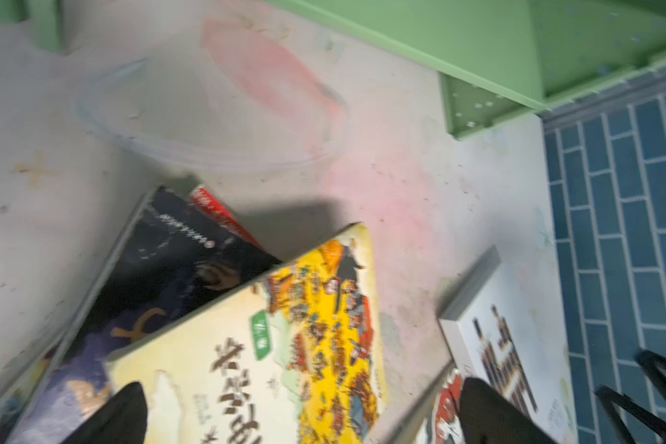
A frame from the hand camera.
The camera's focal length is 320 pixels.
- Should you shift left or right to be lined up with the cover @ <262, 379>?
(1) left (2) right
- 1
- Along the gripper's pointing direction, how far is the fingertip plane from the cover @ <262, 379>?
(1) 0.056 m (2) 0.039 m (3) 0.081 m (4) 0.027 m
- 3
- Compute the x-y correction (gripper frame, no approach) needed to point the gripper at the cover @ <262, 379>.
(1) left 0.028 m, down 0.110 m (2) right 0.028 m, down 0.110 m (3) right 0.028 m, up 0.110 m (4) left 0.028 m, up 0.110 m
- 1
